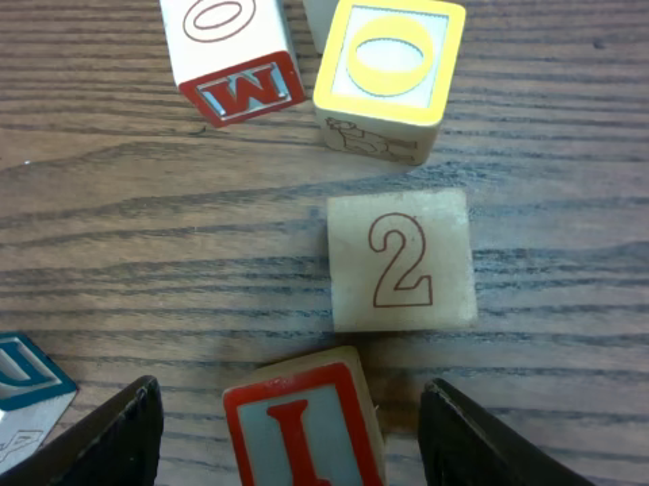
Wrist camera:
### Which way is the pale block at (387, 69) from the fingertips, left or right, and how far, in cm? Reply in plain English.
The arm's lateral step to align the jaws with the pale block at (387, 69) is 2.3 cm to the right.

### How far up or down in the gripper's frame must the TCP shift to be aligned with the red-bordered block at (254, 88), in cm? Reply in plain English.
The gripper's vertical error to the red-bordered block at (254, 88), expressed in its own frame, is 5.9 cm up.

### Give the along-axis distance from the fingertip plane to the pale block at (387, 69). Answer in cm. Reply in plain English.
In the gripper's forward direction, the gap from the tips to the pale block at (387, 69) measures 3.6 cm.

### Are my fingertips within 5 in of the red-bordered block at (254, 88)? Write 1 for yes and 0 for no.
1

